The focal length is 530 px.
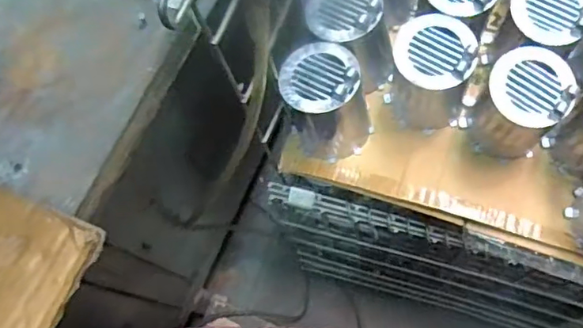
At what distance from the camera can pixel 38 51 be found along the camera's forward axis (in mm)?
439

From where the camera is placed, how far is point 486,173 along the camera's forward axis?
0.61 m

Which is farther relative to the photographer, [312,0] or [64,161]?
[312,0]

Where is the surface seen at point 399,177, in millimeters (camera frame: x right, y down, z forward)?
(128, 17, 620)

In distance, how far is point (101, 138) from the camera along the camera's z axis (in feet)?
1.31

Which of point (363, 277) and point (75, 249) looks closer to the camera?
point (75, 249)

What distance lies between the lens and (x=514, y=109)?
0.52 meters

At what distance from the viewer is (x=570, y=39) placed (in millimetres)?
536

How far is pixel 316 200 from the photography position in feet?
2.24

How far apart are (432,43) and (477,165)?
0.523ft

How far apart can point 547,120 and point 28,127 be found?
453 mm

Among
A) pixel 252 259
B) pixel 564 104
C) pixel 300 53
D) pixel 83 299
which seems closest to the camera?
pixel 564 104

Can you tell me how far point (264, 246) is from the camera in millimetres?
1113

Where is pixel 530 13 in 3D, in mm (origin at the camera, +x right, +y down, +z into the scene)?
(256, -162, 551)

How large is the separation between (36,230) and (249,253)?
0.78m

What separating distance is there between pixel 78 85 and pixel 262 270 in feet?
2.43

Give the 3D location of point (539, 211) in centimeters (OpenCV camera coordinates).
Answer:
(29.0, 5.6, 58.9)

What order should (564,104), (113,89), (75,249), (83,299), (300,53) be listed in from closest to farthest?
1. (75,249)
2. (113,89)
3. (564,104)
4. (300,53)
5. (83,299)

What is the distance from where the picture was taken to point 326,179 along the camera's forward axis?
64.7cm

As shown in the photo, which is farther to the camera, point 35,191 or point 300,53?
point 300,53

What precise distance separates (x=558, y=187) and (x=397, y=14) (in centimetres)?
29.4

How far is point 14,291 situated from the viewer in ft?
1.18

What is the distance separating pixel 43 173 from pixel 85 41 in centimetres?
10.9
